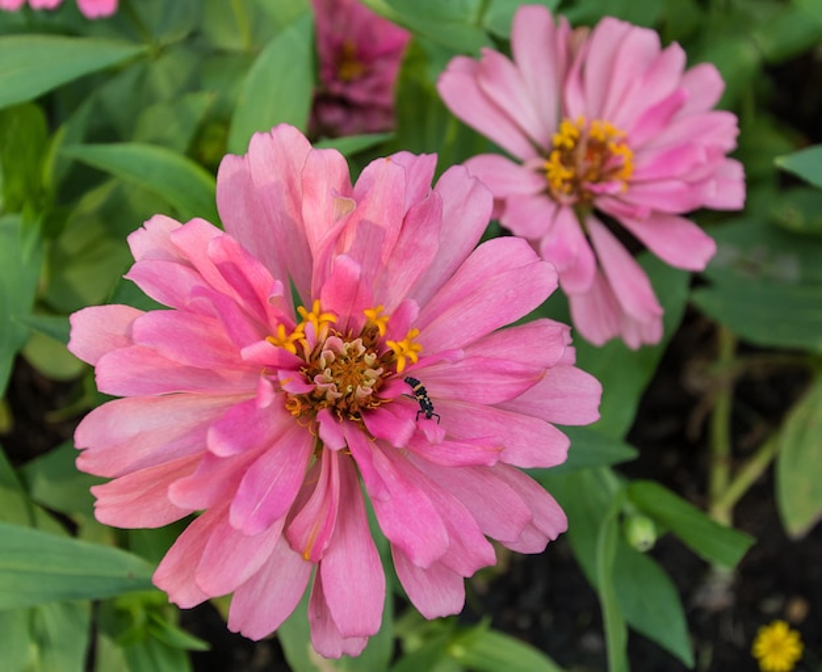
Nearer to camera: the flower disc florets at (340, 364), or the green stem at (721, 435)?
the flower disc florets
How wide is the pink flower petal at (352, 565), so I know how far to open the claw? (in inches)
0.4 inches
How broad is the flower disc florets at (340, 364)? (in inches)
0.8 inches
So how long's the pink flower petal at (352, 565)? (in inches)
1.1 inches
Which one's nearer, the pink flower petal at (352, 565) or the broad green leaf at (155, 173)?
the pink flower petal
What's the actual width across the green stem at (721, 435)? (in inches)
0.2 inches
